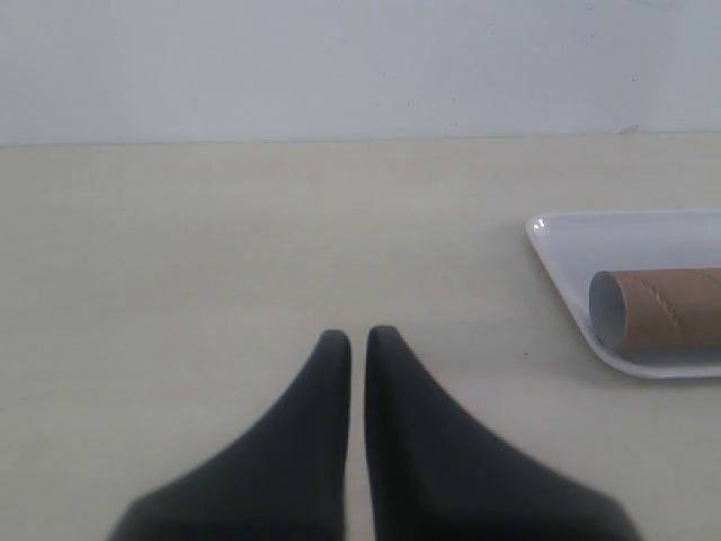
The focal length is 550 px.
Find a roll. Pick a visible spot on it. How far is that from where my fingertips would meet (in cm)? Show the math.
Where the fingertips would meet: at (366, 393), depth ≈ 12.0 cm
Roll: at (667, 307), depth ≈ 34.0 cm
Forward = object depth - fingertip depth = 34.0 - 12.0 = 22.0 cm
Right of the fingertips ≈ 18.6 cm
Down from the fingertips ≈ 0.6 cm
Straight-line distance = sqrt(forward^2 + right^2 + down^2) = sqrt(22.0^2 + 18.6^2 + 0.6^2) = 28.8 cm
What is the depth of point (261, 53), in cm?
61.4
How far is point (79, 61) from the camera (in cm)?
60.9
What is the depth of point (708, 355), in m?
0.368
